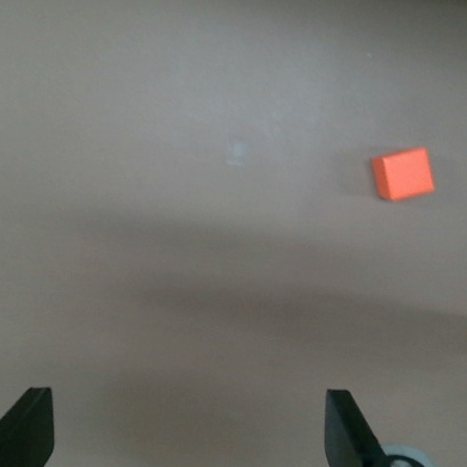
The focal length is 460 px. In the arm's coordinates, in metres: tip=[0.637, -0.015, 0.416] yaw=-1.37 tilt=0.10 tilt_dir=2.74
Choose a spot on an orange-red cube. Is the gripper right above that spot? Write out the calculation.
Orange-red cube: at (403, 172)
Going straight down, the gripper lands at: (230, 217)
Error right in the image ≈ 0.196 m
Error up in the image ≈ 0.055 m
Image right, in the arm's axes = (cos(yaw), sin(yaw)) = (cos(-1.37), sin(-1.37)) = (0.199, -0.980)
Image up, in the arm's axes = (-sin(yaw), cos(yaw)) = (0.980, 0.199)
Move = error right × image right + error up × image up = 0.196 × (0.199, -0.980) + 0.055 × (0.980, 0.199) = (0.093, -0.181) m
Target = tip + move = (0.637, -0.015) + (0.093, -0.181) = (0.730, -0.196) m
Distance to move = √(0.093² + (-0.181)²) = 0.203 m
Lined up (within 0.02 m)? 0.203 ≥ 0.02, so no
